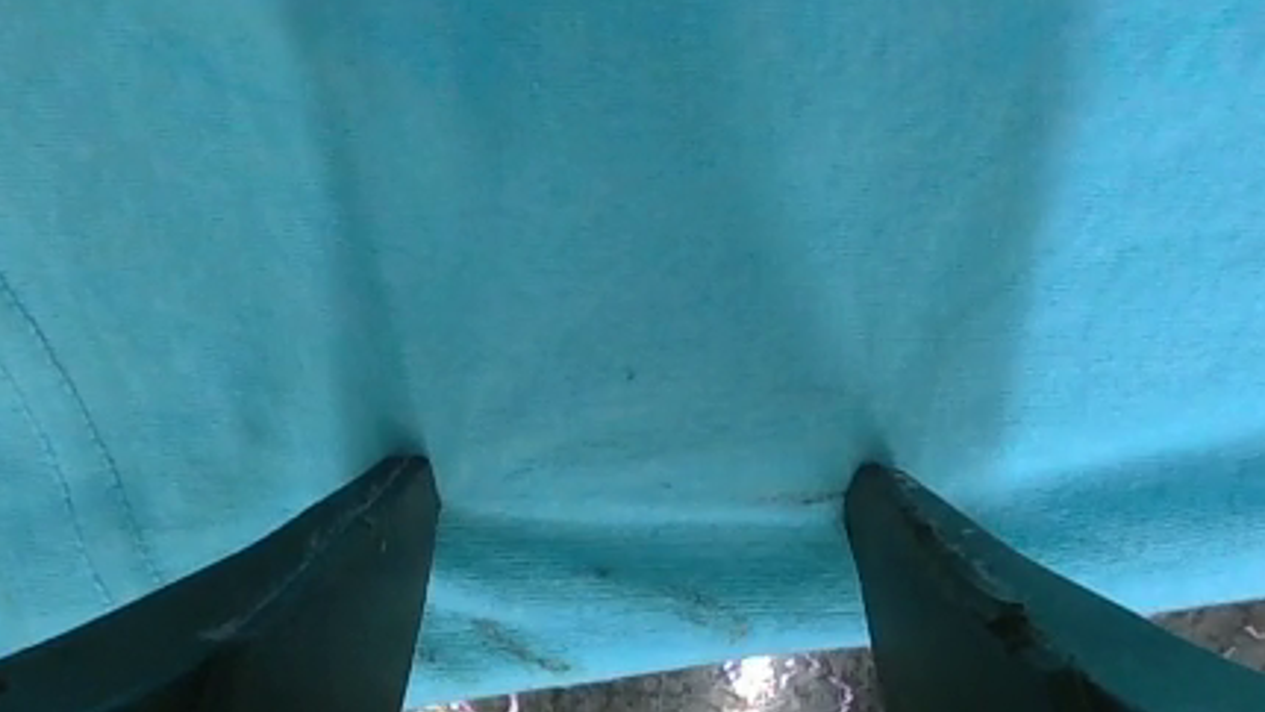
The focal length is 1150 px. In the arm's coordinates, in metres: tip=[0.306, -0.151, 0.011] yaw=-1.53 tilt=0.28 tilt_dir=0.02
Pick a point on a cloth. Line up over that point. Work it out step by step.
Cloth: pixel (657, 83)
Going straight down, the gripper lands at: (637, 488)
Error right in the picture ≈ 0.001 m
Error up in the picture ≈ 0.055 m
Picture right, in the arm's axes = (cos(yaw), sin(yaw)) = (cos(-1.53), sin(-1.53)) = (0.041, -0.999)
Picture up, in the arm's axes = (-sin(yaw), cos(yaw)) = (0.999, 0.041)
Move = error right * picture right + error up * picture up = 0.001 * (0.041, -0.999) + 0.055 * (0.999, 0.041) = (0.055, 0.001) m
Target = tip + move = (0.306, -0.151) + (0.055, 0.001) = (0.361, -0.150) m
Length of the move = sqrt(0.055^2 + 0.001^2) = 0.055 m
Lined up to begin with (within 0.02 m)? 0.055 >= 0.02, so no
